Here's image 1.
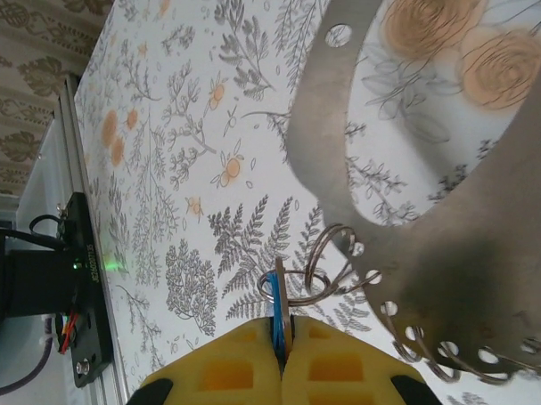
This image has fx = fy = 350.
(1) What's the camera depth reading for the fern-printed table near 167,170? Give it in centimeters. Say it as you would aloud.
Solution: twenty-seven centimetres
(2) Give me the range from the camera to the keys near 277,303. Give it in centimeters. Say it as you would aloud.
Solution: eight centimetres
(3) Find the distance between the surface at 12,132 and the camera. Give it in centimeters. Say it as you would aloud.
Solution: fifty-five centimetres
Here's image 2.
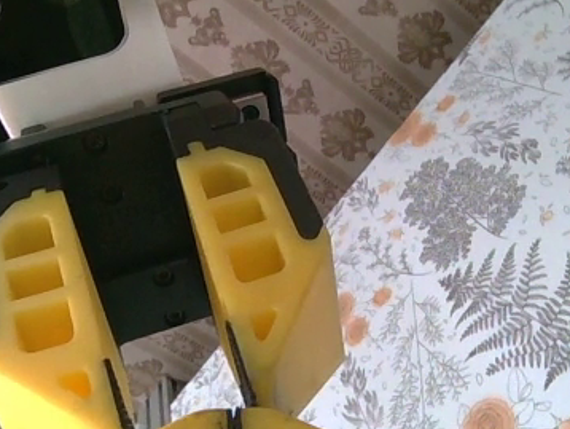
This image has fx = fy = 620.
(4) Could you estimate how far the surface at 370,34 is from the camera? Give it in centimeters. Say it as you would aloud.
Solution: seventy-three centimetres
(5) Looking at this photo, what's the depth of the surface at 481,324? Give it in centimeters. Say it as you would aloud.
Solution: forty-seven centimetres
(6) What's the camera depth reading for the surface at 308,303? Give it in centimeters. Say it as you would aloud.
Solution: twelve centimetres
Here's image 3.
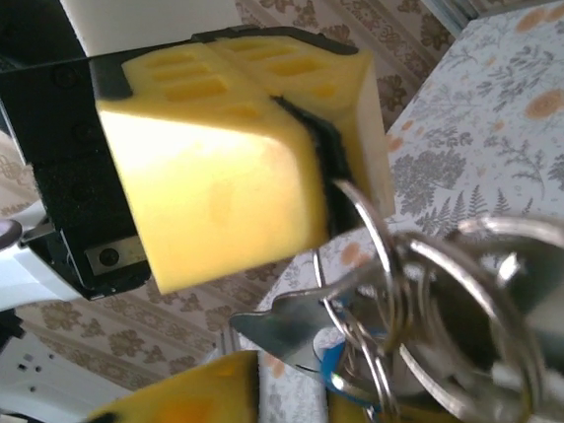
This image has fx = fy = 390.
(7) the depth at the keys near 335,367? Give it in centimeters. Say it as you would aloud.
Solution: eight centimetres
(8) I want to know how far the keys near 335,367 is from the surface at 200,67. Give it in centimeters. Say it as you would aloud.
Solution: seven centimetres
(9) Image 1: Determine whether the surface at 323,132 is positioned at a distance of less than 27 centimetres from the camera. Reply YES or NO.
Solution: YES
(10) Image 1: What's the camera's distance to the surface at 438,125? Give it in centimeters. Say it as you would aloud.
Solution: thirteen centimetres
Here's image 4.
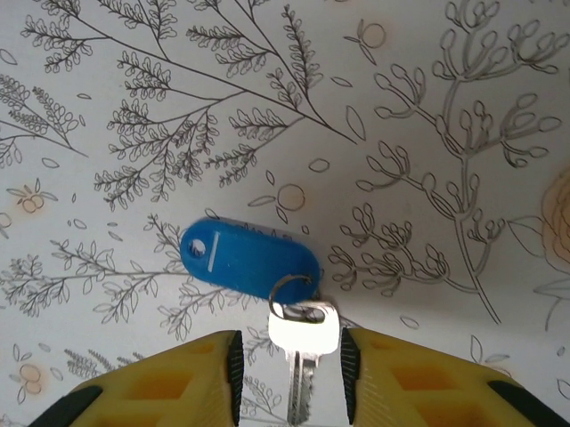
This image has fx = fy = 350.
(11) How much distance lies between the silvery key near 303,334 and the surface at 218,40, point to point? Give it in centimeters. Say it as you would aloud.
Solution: ten centimetres
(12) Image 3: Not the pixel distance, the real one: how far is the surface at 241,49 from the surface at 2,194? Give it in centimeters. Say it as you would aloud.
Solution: seventy-three centimetres
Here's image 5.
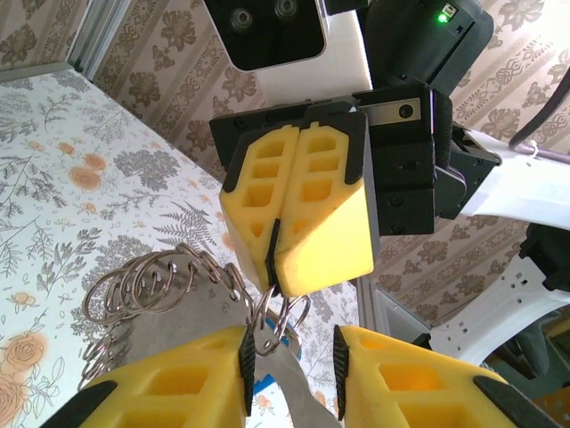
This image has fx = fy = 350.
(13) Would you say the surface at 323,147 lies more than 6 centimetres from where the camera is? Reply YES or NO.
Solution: YES
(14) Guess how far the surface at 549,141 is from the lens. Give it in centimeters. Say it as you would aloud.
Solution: sixty-six centimetres
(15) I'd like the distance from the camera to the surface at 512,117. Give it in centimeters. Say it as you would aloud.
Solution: sixty-four centimetres
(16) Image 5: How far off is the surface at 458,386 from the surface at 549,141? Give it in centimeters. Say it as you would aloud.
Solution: seventy-eight centimetres
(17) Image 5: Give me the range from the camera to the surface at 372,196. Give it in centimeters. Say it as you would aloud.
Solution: twelve centimetres
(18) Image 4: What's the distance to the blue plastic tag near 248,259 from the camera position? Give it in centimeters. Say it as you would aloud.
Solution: twelve centimetres
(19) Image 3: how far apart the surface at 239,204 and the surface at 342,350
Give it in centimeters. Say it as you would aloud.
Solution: five centimetres
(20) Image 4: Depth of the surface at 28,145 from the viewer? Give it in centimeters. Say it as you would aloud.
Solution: twelve centimetres
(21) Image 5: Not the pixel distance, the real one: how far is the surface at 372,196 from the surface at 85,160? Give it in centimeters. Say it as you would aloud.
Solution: forty-nine centimetres
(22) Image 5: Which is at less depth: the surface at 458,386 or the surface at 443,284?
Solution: the surface at 458,386
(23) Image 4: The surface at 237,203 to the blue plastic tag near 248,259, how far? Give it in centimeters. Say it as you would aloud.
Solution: two centimetres
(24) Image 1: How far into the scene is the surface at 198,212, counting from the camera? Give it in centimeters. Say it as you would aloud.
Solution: twenty-four centimetres
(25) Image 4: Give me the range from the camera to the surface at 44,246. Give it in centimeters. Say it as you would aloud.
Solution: thirteen centimetres
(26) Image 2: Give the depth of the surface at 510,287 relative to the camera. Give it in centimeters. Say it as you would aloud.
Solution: forty-seven centimetres
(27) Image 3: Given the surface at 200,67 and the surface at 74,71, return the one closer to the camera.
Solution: the surface at 200,67
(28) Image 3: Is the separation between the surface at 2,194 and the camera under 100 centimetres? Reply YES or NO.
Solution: YES
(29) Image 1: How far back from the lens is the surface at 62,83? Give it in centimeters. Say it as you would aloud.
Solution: fifty-two centimetres
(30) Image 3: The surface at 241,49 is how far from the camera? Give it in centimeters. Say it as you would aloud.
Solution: eight centimetres
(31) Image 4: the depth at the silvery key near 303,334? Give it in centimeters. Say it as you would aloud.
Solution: twelve centimetres
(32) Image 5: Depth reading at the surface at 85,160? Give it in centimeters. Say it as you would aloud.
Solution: forty-nine centimetres
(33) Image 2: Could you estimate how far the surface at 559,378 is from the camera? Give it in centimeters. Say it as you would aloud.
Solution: forty centimetres
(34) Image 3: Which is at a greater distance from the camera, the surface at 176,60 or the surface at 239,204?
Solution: the surface at 176,60
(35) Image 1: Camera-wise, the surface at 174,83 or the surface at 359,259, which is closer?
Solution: the surface at 359,259
